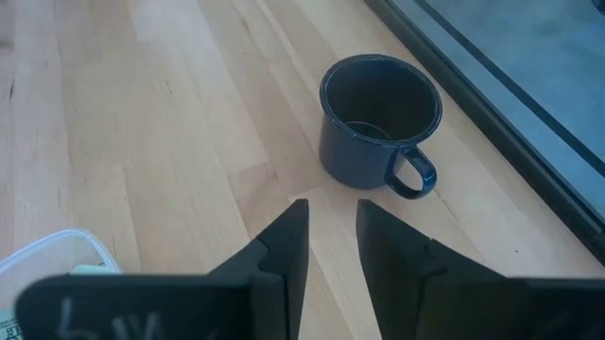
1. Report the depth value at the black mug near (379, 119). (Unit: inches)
12.9
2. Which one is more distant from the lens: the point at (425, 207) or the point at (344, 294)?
point at (425, 207)
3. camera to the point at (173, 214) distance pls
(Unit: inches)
11.2
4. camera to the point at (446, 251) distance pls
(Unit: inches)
2.7
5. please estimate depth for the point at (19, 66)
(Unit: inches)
14.4
